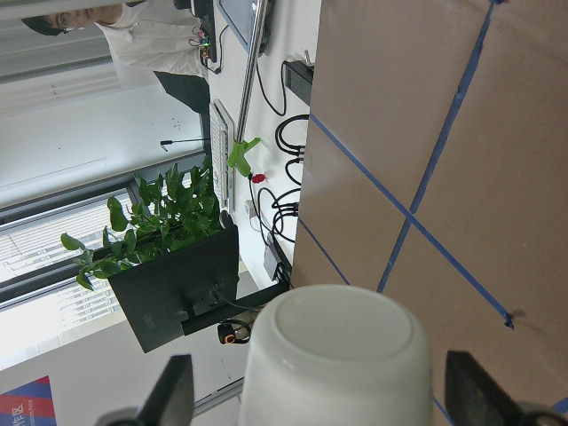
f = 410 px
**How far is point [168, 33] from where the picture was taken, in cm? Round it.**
approx. 139 cm

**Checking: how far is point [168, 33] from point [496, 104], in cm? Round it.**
approx. 129 cm

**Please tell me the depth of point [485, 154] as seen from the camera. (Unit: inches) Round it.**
approx. 15 in

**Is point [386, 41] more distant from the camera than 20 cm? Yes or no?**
yes

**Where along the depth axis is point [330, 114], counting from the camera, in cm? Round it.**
approx. 59 cm

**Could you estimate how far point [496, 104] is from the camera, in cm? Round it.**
approx. 35 cm

